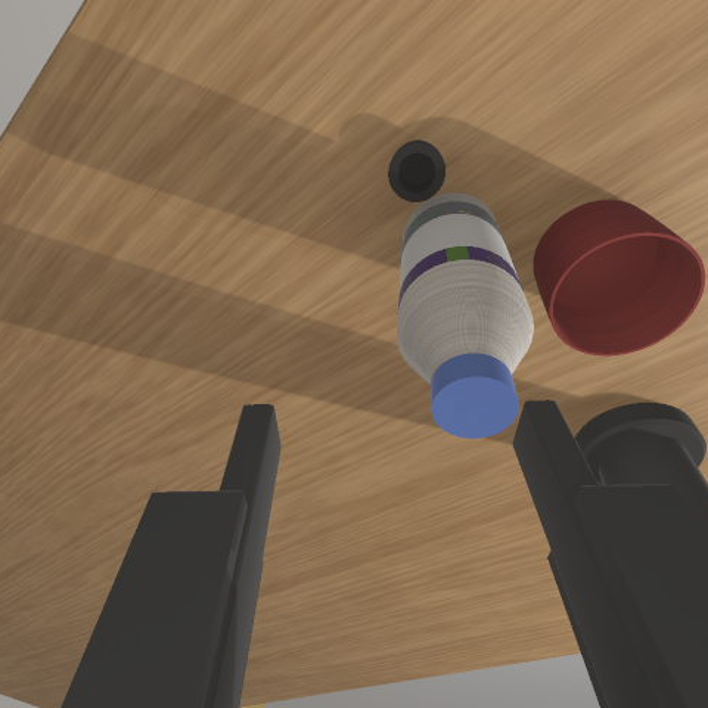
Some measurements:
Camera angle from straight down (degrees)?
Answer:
38°.
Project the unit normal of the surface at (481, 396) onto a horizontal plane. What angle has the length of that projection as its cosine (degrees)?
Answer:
90°.
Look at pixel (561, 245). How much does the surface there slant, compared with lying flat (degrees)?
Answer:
88°.
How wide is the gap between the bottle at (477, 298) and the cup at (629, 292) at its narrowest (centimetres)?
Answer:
2.2 centimetres.
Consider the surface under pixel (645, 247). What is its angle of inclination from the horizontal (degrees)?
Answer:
0°.
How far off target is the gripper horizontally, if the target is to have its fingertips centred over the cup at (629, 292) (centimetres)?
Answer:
11.8 centimetres.
